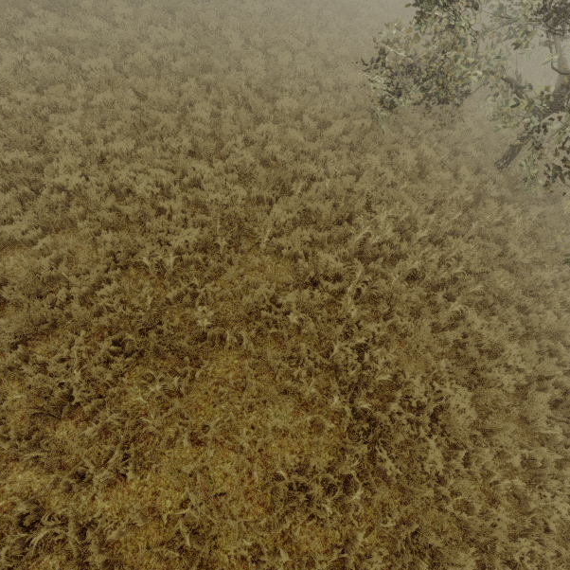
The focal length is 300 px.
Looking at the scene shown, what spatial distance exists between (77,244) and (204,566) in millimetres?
6010

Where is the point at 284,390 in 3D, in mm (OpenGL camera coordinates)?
(-3, -1894, -5482)

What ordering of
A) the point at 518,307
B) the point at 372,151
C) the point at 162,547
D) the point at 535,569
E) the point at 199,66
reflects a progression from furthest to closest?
the point at 199,66
the point at 372,151
the point at 518,307
the point at 535,569
the point at 162,547

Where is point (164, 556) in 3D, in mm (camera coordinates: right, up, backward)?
(-1594, -3588, -4093)

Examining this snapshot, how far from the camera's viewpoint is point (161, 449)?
4.71m

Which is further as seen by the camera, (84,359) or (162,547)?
(84,359)

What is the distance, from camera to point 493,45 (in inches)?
277

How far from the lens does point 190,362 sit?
547 cm

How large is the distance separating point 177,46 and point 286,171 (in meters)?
7.07

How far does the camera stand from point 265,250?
23.3 ft

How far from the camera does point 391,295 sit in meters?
7.02

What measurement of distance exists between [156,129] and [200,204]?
267 cm

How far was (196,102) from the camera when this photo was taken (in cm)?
916

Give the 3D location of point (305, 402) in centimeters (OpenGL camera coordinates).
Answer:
(37, -210, -543)

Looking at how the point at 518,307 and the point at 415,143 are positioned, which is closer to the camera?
the point at 518,307

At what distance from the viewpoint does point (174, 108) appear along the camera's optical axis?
9.05 metres

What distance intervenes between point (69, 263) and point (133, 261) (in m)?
1.49

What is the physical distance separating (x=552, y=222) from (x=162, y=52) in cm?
1336

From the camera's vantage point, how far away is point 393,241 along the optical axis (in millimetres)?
7514

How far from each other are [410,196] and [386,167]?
1.61 metres

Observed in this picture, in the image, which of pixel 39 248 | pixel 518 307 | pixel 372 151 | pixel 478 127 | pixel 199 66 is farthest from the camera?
pixel 478 127

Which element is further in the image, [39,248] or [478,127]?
[478,127]

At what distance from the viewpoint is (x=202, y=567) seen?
13.3 ft
